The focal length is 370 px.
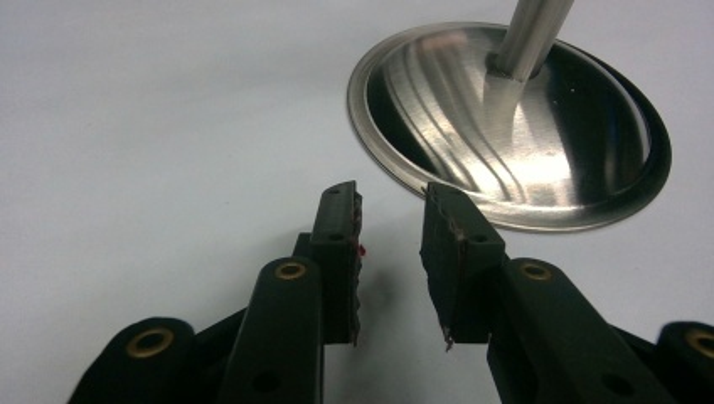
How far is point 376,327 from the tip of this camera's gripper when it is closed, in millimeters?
36

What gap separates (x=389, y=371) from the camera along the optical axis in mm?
103

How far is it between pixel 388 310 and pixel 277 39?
0.537ft

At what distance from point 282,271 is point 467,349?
0.068m

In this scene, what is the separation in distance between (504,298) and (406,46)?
162mm

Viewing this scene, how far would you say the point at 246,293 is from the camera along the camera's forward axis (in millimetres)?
116

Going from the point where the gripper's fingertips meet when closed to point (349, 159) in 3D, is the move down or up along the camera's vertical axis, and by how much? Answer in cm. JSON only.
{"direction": "up", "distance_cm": 2.0}

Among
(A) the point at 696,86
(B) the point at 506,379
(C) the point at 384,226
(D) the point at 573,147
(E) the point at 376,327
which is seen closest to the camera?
(B) the point at 506,379

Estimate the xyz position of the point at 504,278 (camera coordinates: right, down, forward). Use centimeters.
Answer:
(2.7, 1.4, 6.8)

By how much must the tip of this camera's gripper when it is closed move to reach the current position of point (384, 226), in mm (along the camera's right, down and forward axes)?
(0, 7, 21)

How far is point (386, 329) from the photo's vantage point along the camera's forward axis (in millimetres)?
110

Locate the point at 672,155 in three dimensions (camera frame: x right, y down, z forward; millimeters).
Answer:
(138, -20, 159)

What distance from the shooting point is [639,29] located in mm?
224

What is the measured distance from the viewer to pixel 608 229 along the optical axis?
135 mm

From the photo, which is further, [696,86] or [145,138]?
[696,86]

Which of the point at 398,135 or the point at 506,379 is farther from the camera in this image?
the point at 398,135

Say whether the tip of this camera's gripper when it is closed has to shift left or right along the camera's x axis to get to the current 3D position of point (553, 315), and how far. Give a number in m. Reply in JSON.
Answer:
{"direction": "right", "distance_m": 0.021}

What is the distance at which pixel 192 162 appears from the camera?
0.485ft

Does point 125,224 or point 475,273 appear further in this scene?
point 125,224

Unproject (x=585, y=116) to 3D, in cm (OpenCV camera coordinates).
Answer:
(10.4, -3.9, 16.5)

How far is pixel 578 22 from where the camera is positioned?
227 millimetres

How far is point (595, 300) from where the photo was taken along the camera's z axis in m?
0.119

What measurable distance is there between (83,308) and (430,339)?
10.6cm

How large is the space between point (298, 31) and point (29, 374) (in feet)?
0.630

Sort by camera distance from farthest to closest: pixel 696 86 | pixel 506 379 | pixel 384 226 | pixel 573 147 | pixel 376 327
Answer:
pixel 696 86
pixel 573 147
pixel 384 226
pixel 376 327
pixel 506 379

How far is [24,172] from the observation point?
14.2 cm

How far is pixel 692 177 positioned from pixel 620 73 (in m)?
0.067
